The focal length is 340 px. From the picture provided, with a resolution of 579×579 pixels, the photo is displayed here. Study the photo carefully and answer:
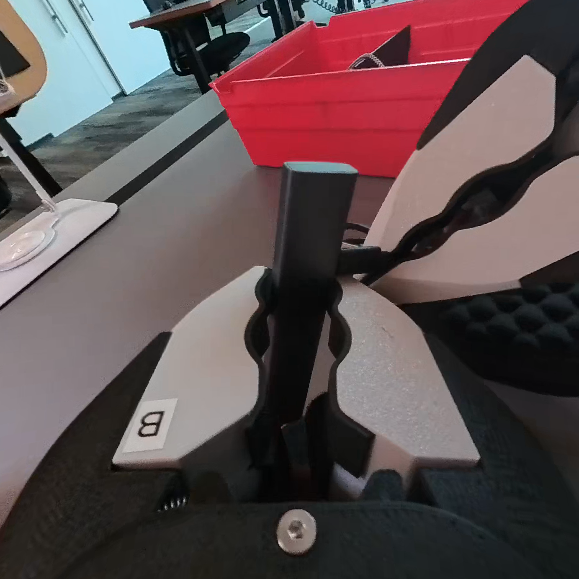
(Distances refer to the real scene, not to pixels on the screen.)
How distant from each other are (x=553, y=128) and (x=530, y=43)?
28mm

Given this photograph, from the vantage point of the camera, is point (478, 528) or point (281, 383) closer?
point (478, 528)

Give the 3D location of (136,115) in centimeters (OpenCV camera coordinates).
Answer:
(-164.4, -187.4, 377.8)

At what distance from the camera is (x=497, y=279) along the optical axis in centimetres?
11.0

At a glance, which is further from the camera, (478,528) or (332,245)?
(332,245)

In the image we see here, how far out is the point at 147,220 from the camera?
1.419 feet

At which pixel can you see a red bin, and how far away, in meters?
(333, 106), 0.315 meters

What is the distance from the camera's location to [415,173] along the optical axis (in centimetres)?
12.2

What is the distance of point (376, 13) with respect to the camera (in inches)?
16.56

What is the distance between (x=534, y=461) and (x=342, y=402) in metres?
0.037

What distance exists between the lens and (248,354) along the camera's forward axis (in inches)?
3.39

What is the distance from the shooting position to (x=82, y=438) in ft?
0.221

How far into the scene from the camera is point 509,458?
0.198 ft

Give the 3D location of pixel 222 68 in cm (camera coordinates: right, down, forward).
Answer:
(-51.2, -170.6, 269.3)

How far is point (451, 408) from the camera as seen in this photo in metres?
0.070

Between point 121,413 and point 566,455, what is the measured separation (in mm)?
188

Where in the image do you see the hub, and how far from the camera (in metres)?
(311, 219), 0.100 metres

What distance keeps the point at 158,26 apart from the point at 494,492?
2947 mm
